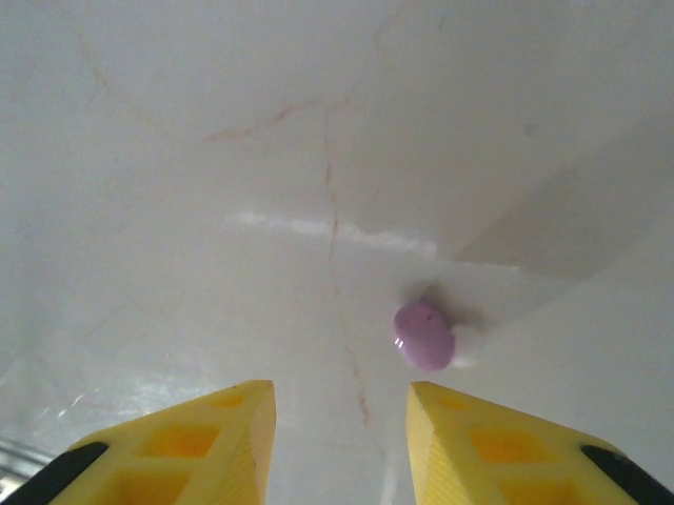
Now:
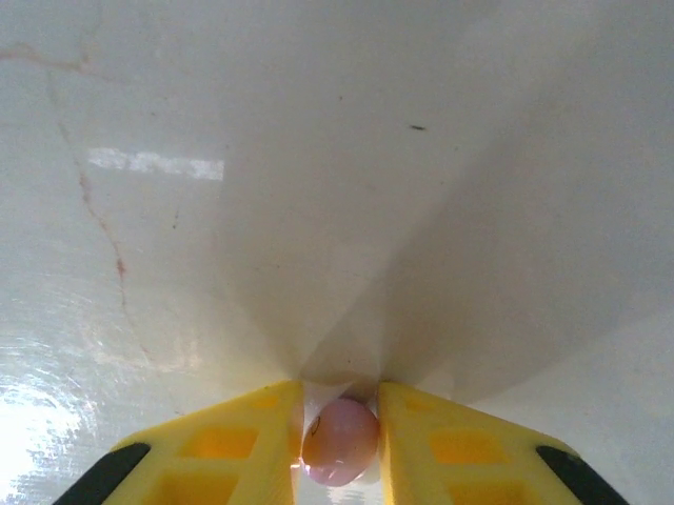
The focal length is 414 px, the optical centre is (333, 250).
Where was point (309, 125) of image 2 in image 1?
[460, 132]
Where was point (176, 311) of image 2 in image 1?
[361, 261]
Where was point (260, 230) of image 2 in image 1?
[424, 200]
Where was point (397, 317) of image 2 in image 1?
[513, 266]
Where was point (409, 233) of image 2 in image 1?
[521, 200]
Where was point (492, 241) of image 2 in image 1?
[580, 205]
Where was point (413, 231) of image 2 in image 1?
[524, 199]
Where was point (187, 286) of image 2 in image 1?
[372, 241]
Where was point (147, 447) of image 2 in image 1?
on the gripper
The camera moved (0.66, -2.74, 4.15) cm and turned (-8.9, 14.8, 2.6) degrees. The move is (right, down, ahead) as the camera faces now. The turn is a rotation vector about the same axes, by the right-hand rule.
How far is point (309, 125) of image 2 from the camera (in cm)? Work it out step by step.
Same point in image 1: (460, 132)
Lens distortion: small
With the camera's turn undone = (460, 132) rotated by (8.9, -14.8, -2.6) degrees = (346, 62)
Parallax in y = 62 - 125 = -63 px
Pixels from centre = 62 - 250 = -188 px
Depth = (focal length * move down - pixels from centre * move ahead) / parallax = (414 * (-2.74) - (-188) * 4.15) / (-63) = (-1134.36 - (-780.2)) / (-63) = -354.16 / (-63) = 5.6 cm
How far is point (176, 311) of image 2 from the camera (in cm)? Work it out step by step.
Same point in image 1: (361, 261)
Lens distortion: small
With the camera's turn undone = (361, 261) rotated by (8.9, -14.8, -2.6) degrees = (252, 197)
Parallax in y = 197 - 311 = -114 px
Pixels from centre = 197 - 250 = -53 px
Depth = (focal length * move down - pixels from centre * move ahead) / parallax = (414 * (-2.74) - (-53) * 4.15) / (-114) = (-1134.36 - (-219.95)) / (-114) = -914.41 / (-114) = 8.0 cm
